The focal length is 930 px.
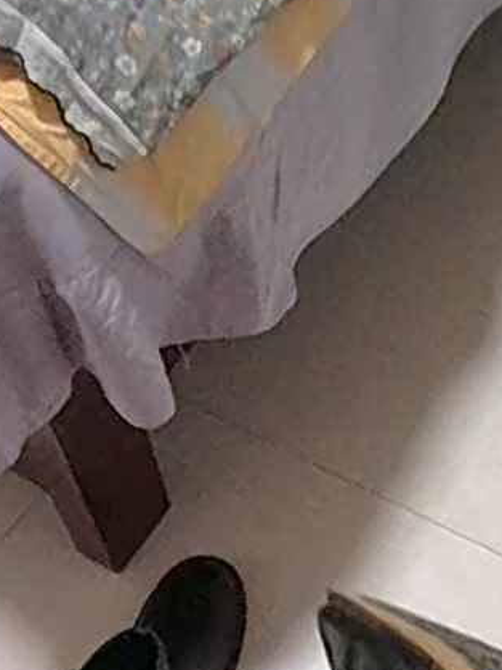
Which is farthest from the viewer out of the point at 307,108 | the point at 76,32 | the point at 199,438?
the point at 199,438

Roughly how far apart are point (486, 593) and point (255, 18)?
0.60m

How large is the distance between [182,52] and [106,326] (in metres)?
0.18

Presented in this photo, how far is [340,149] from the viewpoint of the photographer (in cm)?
77.3

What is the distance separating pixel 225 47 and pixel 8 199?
165 millimetres

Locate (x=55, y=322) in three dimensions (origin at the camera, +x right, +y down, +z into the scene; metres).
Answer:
(-0.136, -0.008, 0.651)

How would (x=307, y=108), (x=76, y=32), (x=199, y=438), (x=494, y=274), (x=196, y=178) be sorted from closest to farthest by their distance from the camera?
1. (x=76, y=32)
2. (x=196, y=178)
3. (x=307, y=108)
4. (x=199, y=438)
5. (x=494, y=274)

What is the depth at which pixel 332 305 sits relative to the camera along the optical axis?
1.10 meters

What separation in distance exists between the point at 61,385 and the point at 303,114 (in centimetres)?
27.0

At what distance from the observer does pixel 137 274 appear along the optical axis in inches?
24.48

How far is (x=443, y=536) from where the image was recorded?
0.95m

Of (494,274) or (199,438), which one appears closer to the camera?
(199,438)

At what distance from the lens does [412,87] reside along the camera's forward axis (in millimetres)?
850

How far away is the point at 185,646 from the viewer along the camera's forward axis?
2.821 ft

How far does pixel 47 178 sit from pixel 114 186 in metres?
0.04

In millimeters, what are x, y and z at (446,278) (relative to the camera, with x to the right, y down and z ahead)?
(243, -71, 1161)

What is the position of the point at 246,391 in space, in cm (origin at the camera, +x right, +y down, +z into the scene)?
(-0.5, 6.4, 104.1)

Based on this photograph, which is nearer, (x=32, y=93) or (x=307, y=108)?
(x=32, y=93)

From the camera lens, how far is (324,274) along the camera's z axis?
43.01 inches

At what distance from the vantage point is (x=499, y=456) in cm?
102.0

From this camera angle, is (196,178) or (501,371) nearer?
(196,178)

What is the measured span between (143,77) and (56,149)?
0.07 meters

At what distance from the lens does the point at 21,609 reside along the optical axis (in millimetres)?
971
